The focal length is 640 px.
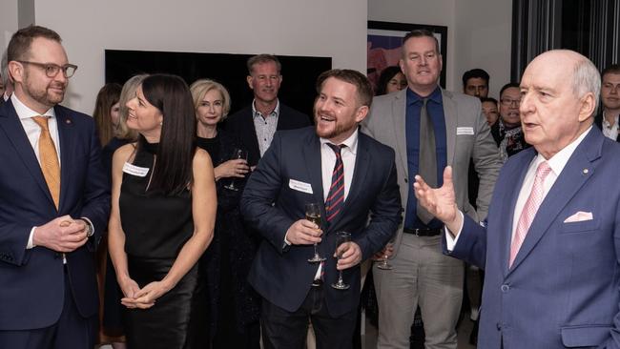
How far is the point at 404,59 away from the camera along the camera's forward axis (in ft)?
11.7

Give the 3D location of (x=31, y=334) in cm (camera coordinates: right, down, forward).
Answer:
(-115, 66, 263)

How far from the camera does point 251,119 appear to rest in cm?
461

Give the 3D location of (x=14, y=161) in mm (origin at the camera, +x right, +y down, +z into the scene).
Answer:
(-1201, -52, 2598)

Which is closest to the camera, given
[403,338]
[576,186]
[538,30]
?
[576,186]

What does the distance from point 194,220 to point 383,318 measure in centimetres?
127

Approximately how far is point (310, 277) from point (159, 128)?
0.98 meters

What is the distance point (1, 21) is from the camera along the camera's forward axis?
5.60m

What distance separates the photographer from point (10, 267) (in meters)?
2.64

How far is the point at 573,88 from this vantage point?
6.65 ft

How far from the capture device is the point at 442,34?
7.98 meters

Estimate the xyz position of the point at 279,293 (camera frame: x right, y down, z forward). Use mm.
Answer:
(-141, 556, 2986)

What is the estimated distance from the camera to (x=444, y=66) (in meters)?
8.06

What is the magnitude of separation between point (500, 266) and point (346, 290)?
105cm

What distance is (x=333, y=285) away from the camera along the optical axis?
3.00 m

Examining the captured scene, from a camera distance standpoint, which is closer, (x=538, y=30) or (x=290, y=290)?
(x=290, y=290)

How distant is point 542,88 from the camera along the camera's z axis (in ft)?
6.74

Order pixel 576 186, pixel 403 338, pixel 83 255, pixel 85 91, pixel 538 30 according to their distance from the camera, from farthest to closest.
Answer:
pixel 538 30 → pixel 85 91 → pixel 403 338 → pixel 83 255 → pixel 576 186

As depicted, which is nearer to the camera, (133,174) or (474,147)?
(133,174)

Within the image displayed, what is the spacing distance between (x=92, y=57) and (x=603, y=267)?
4.22m

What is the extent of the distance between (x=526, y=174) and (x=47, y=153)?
194 centimetres

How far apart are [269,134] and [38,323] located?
2.40m

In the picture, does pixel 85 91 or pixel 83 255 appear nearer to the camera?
pixel 83 255
